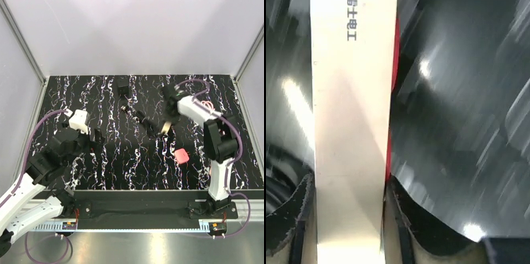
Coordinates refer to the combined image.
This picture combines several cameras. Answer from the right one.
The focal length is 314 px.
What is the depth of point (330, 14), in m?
0.100
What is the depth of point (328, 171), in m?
0.122
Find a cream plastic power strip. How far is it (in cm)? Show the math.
Position in the image: (349, 92)
Opposite edges: (314, 118), (389, 118)
Size in pixels = 389 − 314 = 75 px
Actual size ≈ 2.7 cm
Depth = focal length × actual size ÷ size in pixels = 314 × 2.7 ÷ 75 = 11.3 cm
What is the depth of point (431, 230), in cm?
8.2
